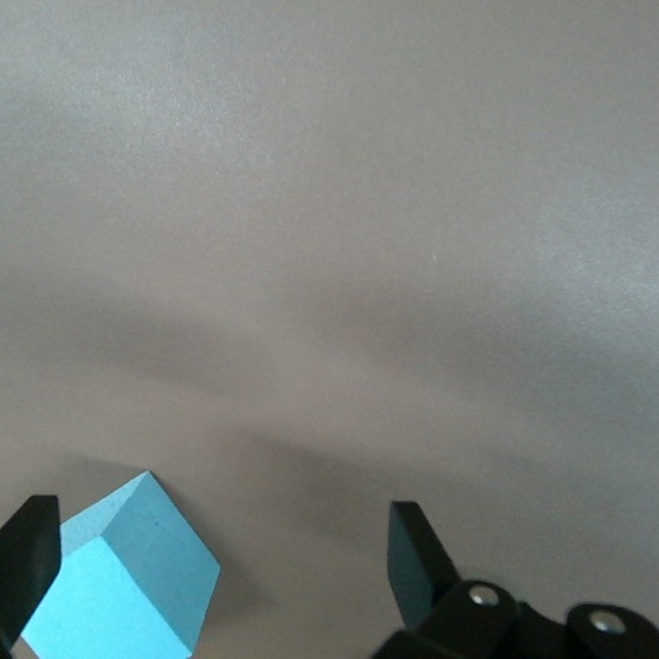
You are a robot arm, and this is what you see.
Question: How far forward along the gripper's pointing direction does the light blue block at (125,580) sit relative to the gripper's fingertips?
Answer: 4.9 centimetres

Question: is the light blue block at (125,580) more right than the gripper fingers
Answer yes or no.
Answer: no

